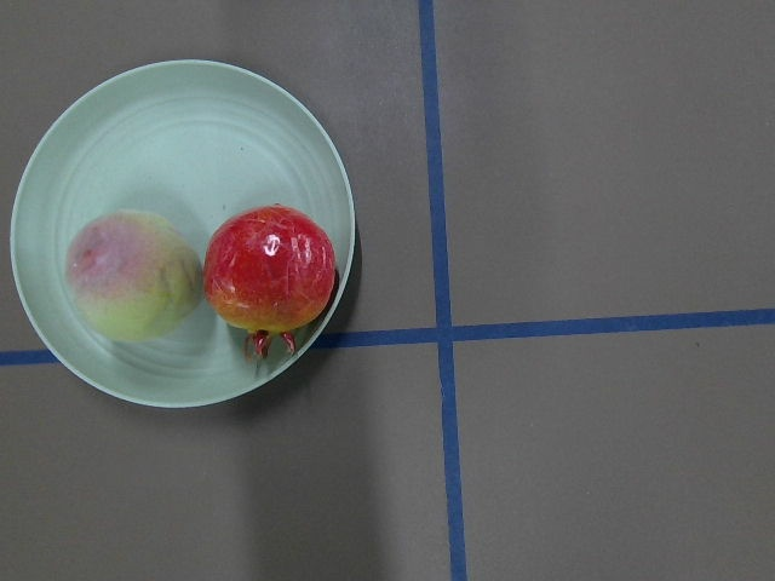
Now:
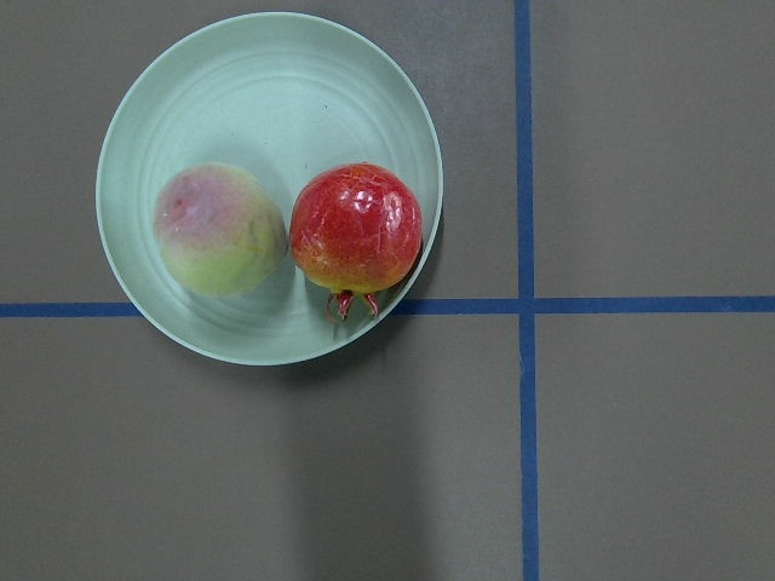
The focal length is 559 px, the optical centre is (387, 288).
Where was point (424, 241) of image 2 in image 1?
[339, 277]
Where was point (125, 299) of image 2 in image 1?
[46, 347]
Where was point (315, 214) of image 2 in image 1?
[223, 259]
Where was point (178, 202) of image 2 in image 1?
[87, 253]
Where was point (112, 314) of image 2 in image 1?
[36, 361]
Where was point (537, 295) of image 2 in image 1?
[454, 324]
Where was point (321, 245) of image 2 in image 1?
[231, 288]
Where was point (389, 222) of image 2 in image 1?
[297, 263]
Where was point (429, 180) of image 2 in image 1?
[342, 218]
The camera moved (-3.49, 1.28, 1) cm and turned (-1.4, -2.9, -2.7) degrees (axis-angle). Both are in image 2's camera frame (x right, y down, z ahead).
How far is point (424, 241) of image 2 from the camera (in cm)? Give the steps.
Match in image 1: (339, 277)
Lens distortion: small
With the camera's turn undone = (339, 277) rotated by (1.4, 2.9, 2.7) degrees = (368, 262)
Shift in x = 368 - 424 = -56 px
Pixels from centre = 368 - 387 = -19 px
Depth = (focal length × move right - pixels from centre × move ahead) / shift = (559 × (-3.49) - (-19) × 1) / (-56) = (-1950.91 - (-19)) / (-56) = -1931.91 / (-56) = 34.5 cm
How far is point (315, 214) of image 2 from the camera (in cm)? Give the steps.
Match in image 1: (223, 259)
Lens distortion: small
With the camera's turn undone = (223, 259) rotated by (1.4, 2.9, 2.7) degrees = (255, 239)
Shift in x = 255 - 315 = -60 px
Pixels from centre = 255 - 387 = -132 px
Depth = (focal length × move right - pixels from centre × move ahead) / shift = (559 × (-3.49) - (-132) × 1) / (-60) = (-1950.91 - (-132)) / (-60) = -1818.91 / (-60) = 30.3 cm
